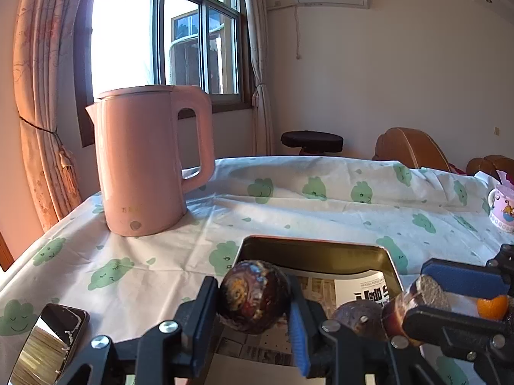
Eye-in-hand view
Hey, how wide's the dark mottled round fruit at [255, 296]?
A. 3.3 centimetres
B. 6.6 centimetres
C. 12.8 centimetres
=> A. 3.3 centimetres
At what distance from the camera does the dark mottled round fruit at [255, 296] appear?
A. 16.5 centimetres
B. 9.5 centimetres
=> B. 9.5 centimetres
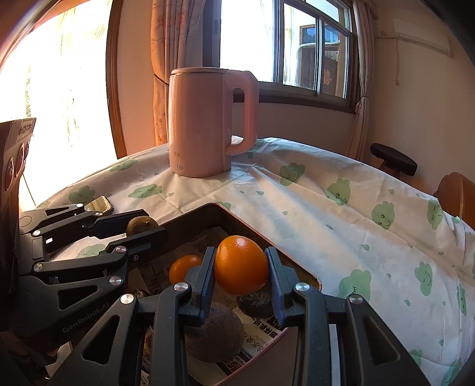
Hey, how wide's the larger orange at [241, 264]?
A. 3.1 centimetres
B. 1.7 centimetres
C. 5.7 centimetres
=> A. 3.1 centimetres
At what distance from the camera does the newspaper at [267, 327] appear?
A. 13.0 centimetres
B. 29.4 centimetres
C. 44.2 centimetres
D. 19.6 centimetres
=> A. 13.0 centimetres
